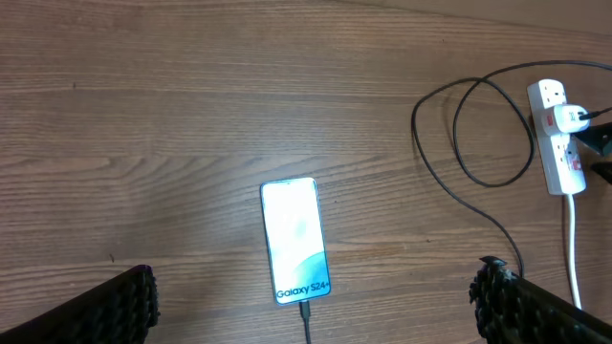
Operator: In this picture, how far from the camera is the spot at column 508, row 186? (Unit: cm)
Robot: 52.4 centimeters
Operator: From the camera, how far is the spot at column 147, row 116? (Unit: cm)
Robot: 39.7 centimeters
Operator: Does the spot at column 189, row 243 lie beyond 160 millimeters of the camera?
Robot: yes
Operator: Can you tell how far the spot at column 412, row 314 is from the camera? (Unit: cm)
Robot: 44.4 centimeters
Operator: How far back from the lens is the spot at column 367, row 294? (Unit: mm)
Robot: 432 millimeters
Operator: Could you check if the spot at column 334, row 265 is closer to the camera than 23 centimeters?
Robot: no
